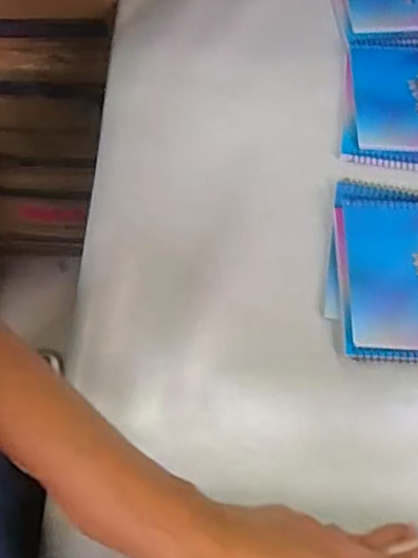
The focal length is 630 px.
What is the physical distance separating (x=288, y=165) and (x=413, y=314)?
19.3 cm

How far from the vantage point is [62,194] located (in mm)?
1207

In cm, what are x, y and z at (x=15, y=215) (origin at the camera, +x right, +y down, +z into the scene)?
(-39.9, -13.2, 127.2)

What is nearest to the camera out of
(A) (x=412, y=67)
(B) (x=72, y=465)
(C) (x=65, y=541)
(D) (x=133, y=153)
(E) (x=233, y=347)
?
(B) (x=72, y=465)

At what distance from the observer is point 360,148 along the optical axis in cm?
65.9

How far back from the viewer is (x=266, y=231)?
0.614 meters

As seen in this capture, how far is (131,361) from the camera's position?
553 millimetres

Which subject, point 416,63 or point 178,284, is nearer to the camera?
point 178,284

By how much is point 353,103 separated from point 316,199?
0.136m

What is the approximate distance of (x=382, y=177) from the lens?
65.5 cm

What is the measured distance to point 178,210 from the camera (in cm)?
62.0

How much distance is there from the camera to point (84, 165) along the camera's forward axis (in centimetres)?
110.1

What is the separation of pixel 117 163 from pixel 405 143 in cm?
30.8

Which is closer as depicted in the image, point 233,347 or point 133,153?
point 233,347

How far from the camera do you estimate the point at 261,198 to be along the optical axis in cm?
62.8

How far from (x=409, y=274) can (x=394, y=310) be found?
39 millimetres

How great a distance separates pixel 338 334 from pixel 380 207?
0.452ft

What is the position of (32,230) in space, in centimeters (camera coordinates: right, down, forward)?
(-38.1, -10.5, 133.7)

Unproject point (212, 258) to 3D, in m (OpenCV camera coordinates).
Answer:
(0.003, -0.021, 0.600)

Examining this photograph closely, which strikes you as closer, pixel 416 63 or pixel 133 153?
pixel 133 153

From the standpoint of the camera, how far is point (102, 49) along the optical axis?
834 millimetres

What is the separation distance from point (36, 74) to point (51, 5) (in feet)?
0.431

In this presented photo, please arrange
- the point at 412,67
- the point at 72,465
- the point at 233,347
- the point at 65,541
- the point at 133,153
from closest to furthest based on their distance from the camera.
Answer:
the point at 72,465
the point at 65,541
the point at 233,347
the point at 133,153
the point at 412,67
